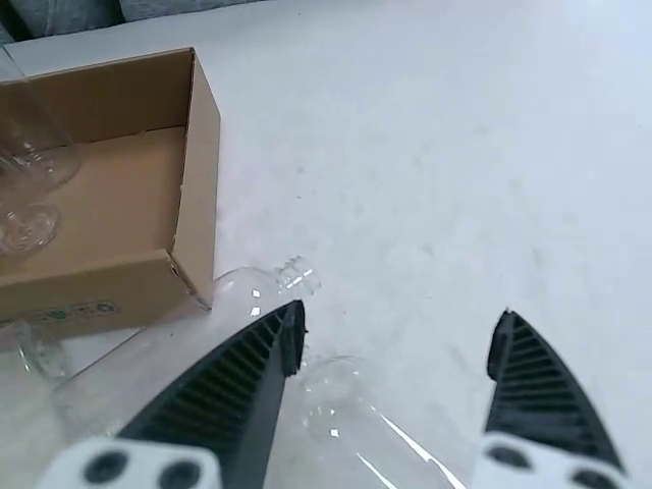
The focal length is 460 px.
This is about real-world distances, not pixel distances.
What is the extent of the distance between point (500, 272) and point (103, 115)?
25.5 cm

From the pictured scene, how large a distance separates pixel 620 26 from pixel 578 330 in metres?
0.235

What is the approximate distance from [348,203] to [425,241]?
4.8cm

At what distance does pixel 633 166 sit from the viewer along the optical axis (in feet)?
0.809

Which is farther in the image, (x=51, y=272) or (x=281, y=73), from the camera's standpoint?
(x=281, y=73)

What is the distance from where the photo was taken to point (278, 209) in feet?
0.854

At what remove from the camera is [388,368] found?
0.663 ft

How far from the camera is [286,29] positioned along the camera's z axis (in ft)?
1.199

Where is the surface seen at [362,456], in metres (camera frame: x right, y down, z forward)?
(0.017, 0.086, 0.184)

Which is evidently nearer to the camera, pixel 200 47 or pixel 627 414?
pixel 627 414

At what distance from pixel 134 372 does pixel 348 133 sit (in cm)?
17.9

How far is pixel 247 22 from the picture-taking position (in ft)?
1.246

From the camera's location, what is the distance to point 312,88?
31.7 cm

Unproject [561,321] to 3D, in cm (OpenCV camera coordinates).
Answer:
(10.6, 3.5, 20.5)

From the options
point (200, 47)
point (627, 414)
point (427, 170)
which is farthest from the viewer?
point (200, 47)

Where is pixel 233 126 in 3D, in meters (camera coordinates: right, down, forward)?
(-0.057, -0.076, 0.305)

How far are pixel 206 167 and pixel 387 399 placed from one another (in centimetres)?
15.4

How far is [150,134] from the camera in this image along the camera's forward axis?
307 mm

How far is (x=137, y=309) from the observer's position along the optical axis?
0.216 meters

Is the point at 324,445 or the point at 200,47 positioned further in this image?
the point at 200,47

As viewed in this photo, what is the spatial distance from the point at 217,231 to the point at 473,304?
139mm

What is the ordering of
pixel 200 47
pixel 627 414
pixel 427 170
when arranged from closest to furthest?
pixel 627 414
pixel 427 170
pixel 200 47

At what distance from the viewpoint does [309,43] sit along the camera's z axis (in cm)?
35.0
